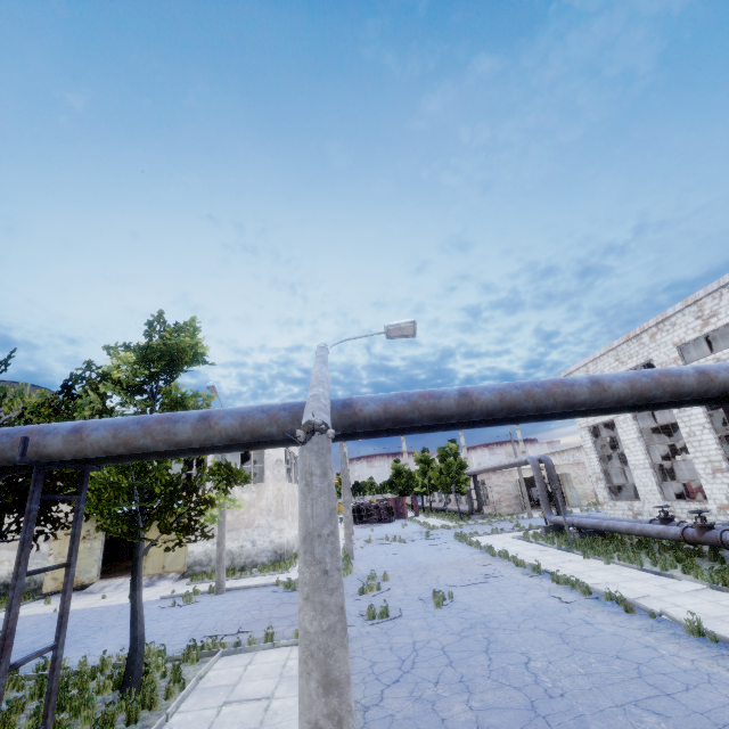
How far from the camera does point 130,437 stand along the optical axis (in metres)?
5.45

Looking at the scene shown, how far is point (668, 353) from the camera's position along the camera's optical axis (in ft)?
64.3

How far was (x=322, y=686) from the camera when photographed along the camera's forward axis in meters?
3.14

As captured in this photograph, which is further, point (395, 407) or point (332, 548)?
point (395, 407)

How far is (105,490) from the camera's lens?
8898 mm

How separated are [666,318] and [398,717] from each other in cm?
2187

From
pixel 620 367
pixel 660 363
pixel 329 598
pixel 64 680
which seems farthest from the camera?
pixel 620 367

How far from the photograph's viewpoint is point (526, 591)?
13.1 meters

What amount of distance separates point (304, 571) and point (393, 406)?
274cm

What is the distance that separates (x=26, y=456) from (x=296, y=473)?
30.6m

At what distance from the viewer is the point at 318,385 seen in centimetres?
557

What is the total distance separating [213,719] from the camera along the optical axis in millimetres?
7211

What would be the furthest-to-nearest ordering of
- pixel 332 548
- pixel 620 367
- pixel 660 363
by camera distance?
pixel 620 367
pixel 660 363
pixel 332 548

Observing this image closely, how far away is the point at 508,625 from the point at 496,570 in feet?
23.8

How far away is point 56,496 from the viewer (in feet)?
18.9

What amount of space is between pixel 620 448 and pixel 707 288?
47.0 feet

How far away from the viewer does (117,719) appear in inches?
299

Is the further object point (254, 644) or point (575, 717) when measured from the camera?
point (254, 644)

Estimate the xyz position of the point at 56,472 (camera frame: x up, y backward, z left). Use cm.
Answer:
(-321, -1088, 919)

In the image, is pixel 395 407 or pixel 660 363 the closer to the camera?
pixel 395 407

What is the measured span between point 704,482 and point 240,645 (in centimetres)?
2206

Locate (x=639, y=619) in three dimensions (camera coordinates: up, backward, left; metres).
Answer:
(-6.80, -9.74, -7.35)

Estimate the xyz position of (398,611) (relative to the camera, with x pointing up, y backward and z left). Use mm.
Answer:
(-8341, -12328, -1136)
